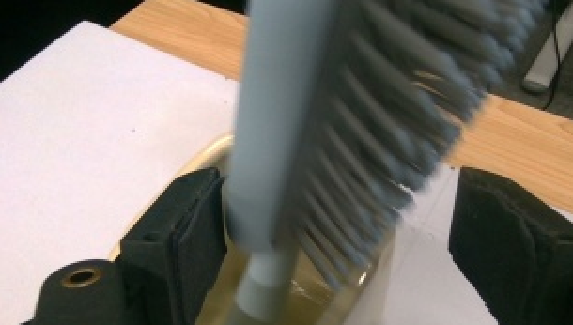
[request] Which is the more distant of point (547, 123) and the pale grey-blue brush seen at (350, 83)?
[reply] point (547, 123)
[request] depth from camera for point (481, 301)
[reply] approximately 21.2 cm
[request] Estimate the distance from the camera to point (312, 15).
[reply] approximately 7.9 cm
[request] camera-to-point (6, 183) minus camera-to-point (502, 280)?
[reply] approximately 23.8 cm
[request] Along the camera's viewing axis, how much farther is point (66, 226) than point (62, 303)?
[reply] approximately 22.4 cm
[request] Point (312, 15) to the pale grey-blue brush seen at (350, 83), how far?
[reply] approximately 1.6 cm
